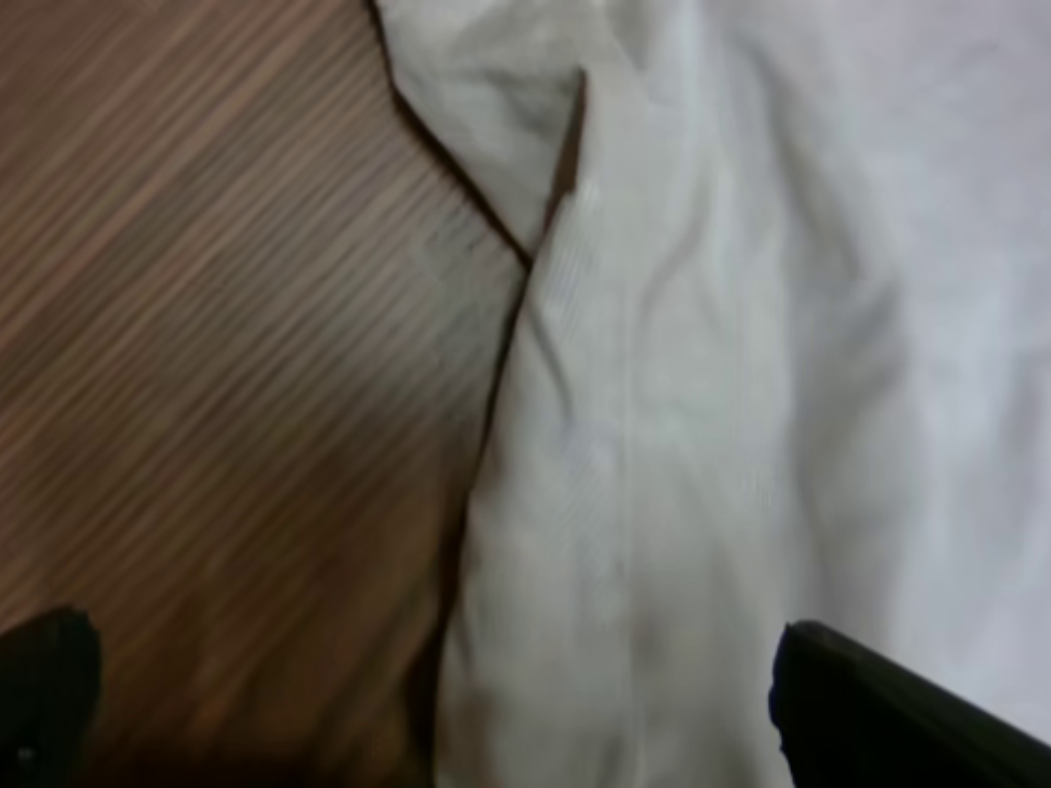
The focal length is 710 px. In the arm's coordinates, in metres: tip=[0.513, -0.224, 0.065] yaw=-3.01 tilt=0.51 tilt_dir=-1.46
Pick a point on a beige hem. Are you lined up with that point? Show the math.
Beige hem: at (614, 438)
Spot straight below the gripper: (432, 556)
Error right in the picture ≈ 0.043 m
Error up in the picture ≈ 0.028 m
Picture right, in the arm's axes = (cos(yaw), sin(yaw)) = (cos(-3.01), sin(-3.01)) = (-0.991, -0.131)
Picture up, in the arm's axes = (-sin(yaw), cos(yaw)) = (0.131, -0.991)
Move = error right · picture right + error up · picture up = 0.043 · (-0.991, -0.131) + 0.028 · (0.131, -0.991) = (-0.039, -0.033) m
New position = tip + move = (0.513, -0.224) + (-0.039, -0.033) = (0.474, -0.257) m
Length of the move = √((-0.039)² + (-0.033)²) = 0.051 m
Lined up (within 0.02 m)? 0.051 ≥ 0.02, so no
